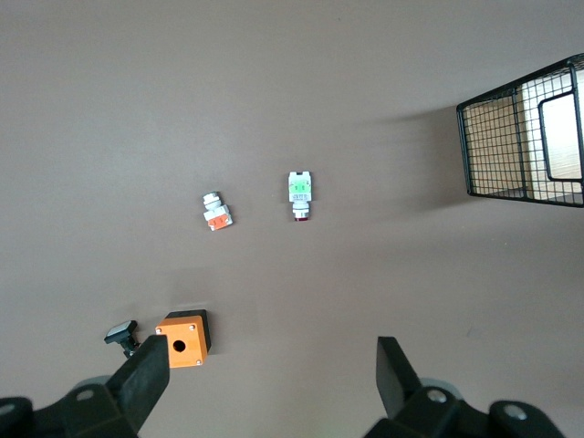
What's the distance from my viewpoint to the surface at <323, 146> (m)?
0.615 metres

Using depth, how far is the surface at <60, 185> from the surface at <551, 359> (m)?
0.963 metres

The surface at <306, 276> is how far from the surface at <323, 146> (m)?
0.234 metres

